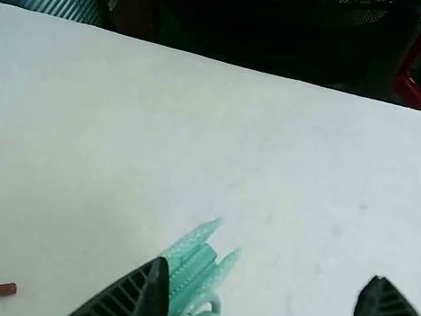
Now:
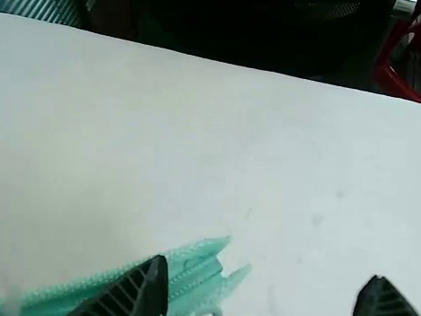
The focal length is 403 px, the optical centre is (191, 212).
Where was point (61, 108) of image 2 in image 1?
[85, 113]
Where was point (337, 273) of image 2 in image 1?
[355, 284]
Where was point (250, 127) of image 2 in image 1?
[270, 135]
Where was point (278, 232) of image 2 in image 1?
[296, 241]
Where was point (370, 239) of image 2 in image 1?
[389, 250]
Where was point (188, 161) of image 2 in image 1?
[208, 167]
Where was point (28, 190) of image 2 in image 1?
[51, 192]
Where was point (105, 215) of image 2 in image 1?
[125, 219]
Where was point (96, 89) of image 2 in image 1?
[120, 95]
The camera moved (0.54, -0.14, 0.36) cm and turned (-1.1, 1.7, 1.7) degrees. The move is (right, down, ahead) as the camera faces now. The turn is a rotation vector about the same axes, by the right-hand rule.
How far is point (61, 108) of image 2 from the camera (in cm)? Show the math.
Match in image 1: (85, 113)
Lens distortion: small
Corrected for the turn = (85, 113) rotated by (1.1, -1.7, -1.7) degrees = (69, 107)
Shift in x = 69 − 61 = 8 px, too small to triangulate
Depth by eye ≈ 34.5 cm
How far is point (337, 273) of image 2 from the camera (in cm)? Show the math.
Match in image 1: (355, 284)
Lens distortion: small
Corrected for the turn = (355, 284) rotated by (1.1, -1.7, -1.7) degrees = (343, 271)
Shift in x = 343 − 337 = 6 px, too small to triangulate
Depth by eye ≈ 30.7 cm
